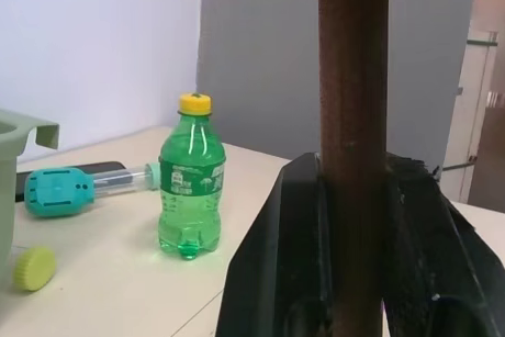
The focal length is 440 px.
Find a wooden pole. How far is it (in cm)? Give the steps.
Location: (355, 147)
Opposite edges: (324, 177), (383, 177)
Size in the image = 383 - 324 = 59 px
Real size ≈ 1.1 cm
Distance = focal length * real size / size in the image = 440 * 1.1 / 59 = 8.2 cm
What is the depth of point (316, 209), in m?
0.071
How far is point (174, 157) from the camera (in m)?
0.409
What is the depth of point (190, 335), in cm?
33.4
